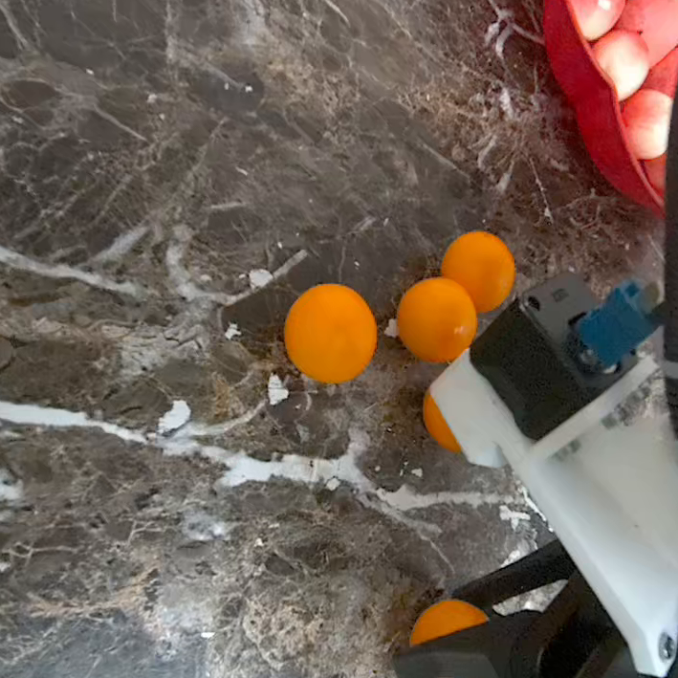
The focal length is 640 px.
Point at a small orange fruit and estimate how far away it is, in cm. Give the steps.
Location: (329, 334)
Opposite edges: (296, 299), (365, 368)
Apparent span = sqrt((365 - 296)^2 + (368 - 299)^2) = 98 px
Actual span: about 3.3 cm
Distance from the camera = focal length * actual span / apparent span = 640 * 3.3 / 98 = 21.6 cm
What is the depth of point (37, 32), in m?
0.204
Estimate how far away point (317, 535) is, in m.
0.237
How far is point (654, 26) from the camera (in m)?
0.375
